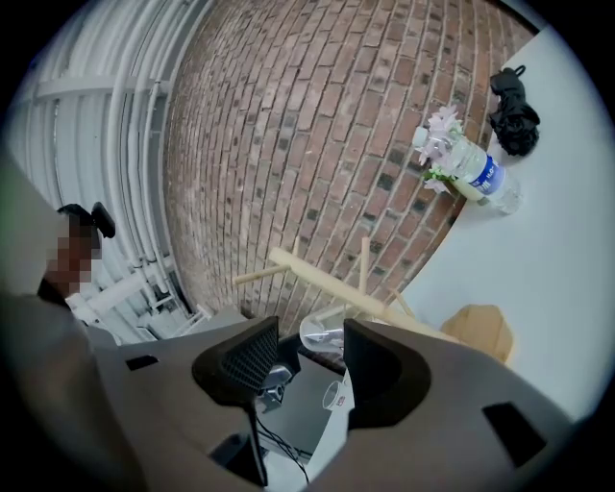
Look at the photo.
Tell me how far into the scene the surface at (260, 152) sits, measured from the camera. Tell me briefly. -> Approximately 46.9 centimeters.
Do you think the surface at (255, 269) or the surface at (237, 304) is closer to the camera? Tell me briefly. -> Closer: the surface at (255, 269)
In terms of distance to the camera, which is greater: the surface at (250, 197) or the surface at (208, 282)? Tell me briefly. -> Farther: the surface at (208, 282)
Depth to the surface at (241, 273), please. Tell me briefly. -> Somewhere near 79.2 centimeters.
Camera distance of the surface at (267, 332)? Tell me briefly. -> About 8.1 centimeters.
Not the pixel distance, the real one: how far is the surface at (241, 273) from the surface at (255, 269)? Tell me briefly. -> roughly 13.2 centimeters
